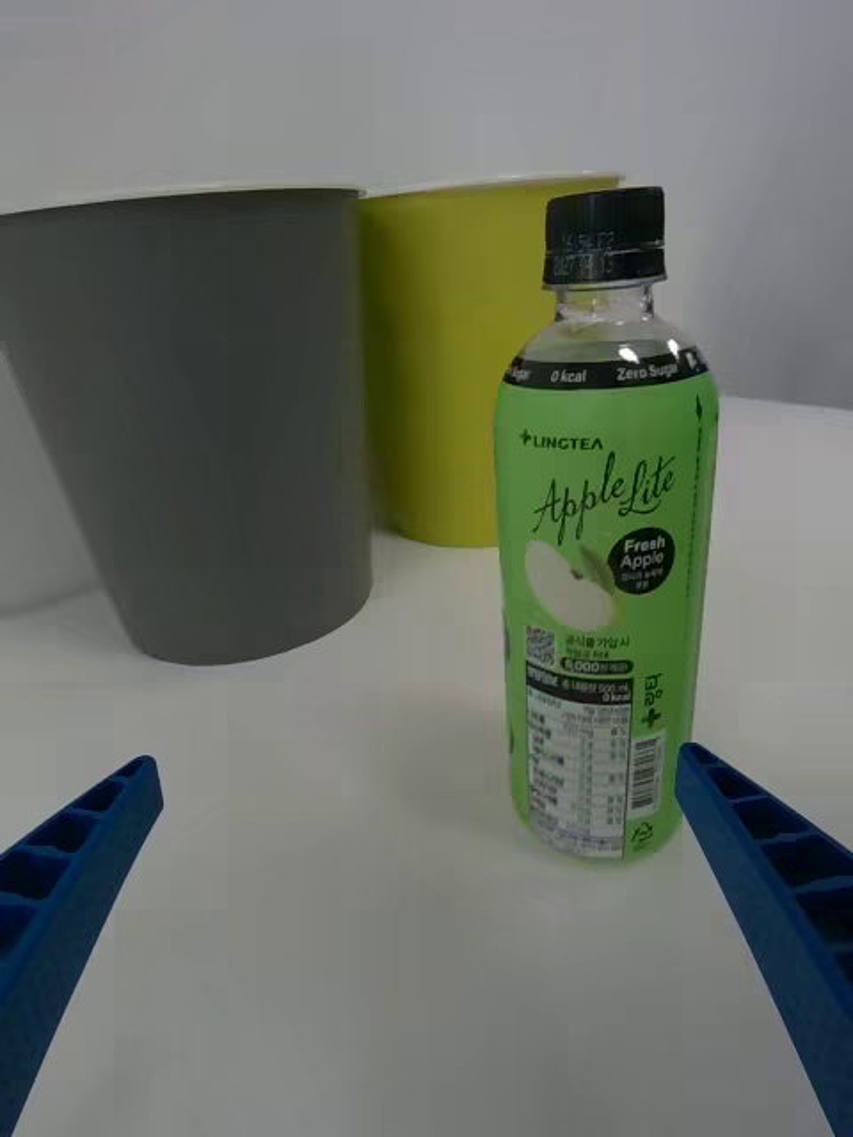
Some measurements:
| the bottle at (605, 533) - width | 5.9 centimetres |
| the bottle at (605, 533) end-to-end length | 20.0 centimetres |
| the bottle at (605, 533) depth value | 18.3 centimetres |
